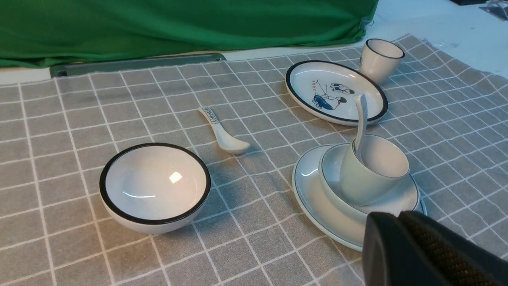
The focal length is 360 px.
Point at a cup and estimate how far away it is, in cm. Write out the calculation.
Position in the image: (383, 55)
Opposite edges: (363, 49), (395, 70)
Size in pixels = √((395 - 363)² + (70 - 49)²) = 38 px
True size ≈ 7.3 cm
Depth = focal length × true size / size in pixels = 360 × 7.3 / 38 = 69.2 cm
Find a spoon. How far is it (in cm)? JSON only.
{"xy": [231, 145], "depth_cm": 50.2}
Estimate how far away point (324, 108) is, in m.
0.626
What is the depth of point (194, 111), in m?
0.557
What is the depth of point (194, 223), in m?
0.411
